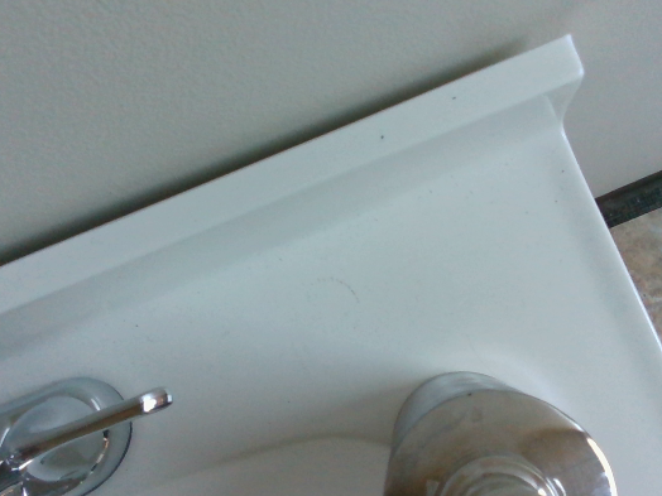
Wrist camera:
[INFO] pixel (x=624, y=441) distance from viewpoint: 13.6 inches
[INFO] pixel (x=154, y=312) observed depth: 14.3 inches
[INFO] pixel (x=100, y=494) depth (from camera): 14.0 inches
[INFO] pixel (x=76, y=482) distance from lens: 13.6 inches
